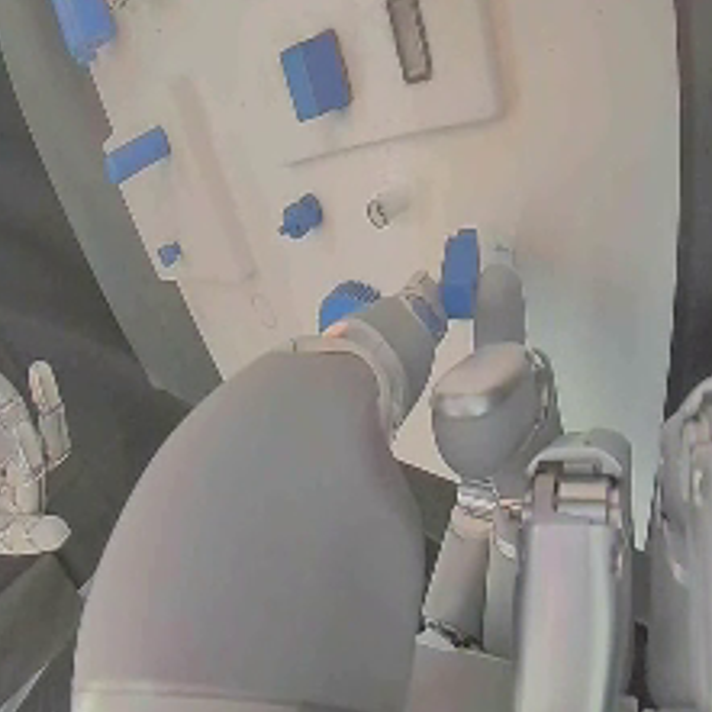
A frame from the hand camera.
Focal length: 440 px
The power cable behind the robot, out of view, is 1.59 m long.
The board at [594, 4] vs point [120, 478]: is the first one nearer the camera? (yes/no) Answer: Yes
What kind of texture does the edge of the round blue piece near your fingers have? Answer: Fine ridges
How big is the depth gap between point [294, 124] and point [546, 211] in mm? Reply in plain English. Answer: The extra depth of point [294, 124] over point [546, 211] is 49 millimetres.
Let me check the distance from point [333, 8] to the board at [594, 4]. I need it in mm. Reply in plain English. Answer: Point [333, 8] and the board at [594, 4] are 86 millimetres apart.
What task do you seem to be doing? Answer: Grasping a small blue piece
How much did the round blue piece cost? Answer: Can't tell from the photo
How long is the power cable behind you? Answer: 1.59 m
